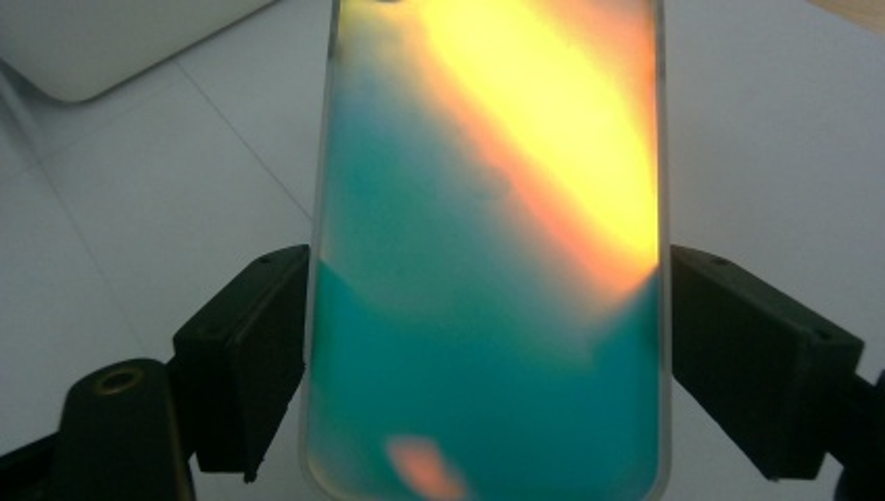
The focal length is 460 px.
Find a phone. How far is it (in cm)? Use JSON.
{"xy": [487, 395], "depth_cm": 7.9}
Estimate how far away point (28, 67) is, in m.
0.237
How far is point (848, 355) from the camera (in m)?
0.060
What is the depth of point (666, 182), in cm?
21.6
